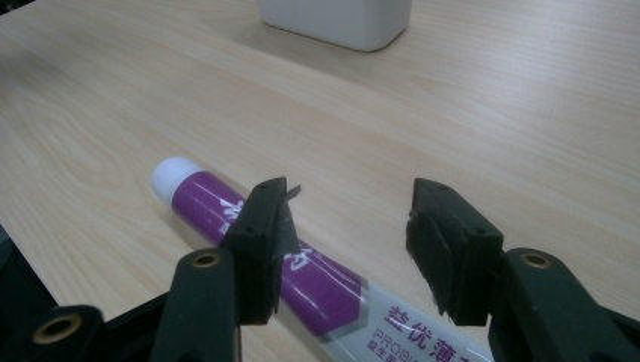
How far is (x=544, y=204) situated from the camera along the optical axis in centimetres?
17.7

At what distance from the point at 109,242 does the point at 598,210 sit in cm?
27.3

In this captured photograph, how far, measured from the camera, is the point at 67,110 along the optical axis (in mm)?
280

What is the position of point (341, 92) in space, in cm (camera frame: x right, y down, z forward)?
(1.7, -6.8, 25.2)

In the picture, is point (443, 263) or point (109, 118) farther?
point (109, 118)

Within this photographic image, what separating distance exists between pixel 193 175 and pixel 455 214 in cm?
14.0

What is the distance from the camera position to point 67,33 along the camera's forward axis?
369mm

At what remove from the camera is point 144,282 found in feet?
0.573

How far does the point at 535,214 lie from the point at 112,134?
292 millimetres

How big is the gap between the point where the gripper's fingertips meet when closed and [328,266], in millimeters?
46

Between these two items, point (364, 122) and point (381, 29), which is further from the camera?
point (381, 29)

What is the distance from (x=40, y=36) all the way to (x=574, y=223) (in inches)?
20.85

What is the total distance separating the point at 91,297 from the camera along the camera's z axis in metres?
0.172

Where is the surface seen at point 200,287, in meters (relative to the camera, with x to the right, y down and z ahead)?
(-0.022, 0.020, 0.060)

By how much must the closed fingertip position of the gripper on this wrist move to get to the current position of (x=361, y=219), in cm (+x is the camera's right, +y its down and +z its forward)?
(1.5, 1.5, 7.1)

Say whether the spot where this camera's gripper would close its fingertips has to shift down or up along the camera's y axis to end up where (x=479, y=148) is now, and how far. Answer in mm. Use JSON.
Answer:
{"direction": "up", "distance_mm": 27}

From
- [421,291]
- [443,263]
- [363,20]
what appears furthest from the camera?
[363,20]

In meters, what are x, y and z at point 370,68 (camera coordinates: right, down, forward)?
(0.042, -0.091, 0.266)

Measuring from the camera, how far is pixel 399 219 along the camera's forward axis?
18.1 centimetres

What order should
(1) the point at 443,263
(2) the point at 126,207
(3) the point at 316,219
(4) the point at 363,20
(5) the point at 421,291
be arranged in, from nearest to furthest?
1. (1) the point at 443,263
2. (5) the point at 421,291
3. (3) the point at 316,219
4. (2) the point at 126,207
5. (4) the point at 363,20

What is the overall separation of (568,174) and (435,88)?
0.338 ft

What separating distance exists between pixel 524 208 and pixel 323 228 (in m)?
0.109

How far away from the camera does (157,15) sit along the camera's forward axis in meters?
0.372

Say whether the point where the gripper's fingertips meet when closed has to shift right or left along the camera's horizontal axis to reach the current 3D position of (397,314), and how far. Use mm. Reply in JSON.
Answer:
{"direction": "right", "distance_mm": 23}

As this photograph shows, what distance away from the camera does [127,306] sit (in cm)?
16.7

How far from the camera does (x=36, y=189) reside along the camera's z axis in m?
0.227

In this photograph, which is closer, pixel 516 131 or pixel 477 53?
pixel 516 131
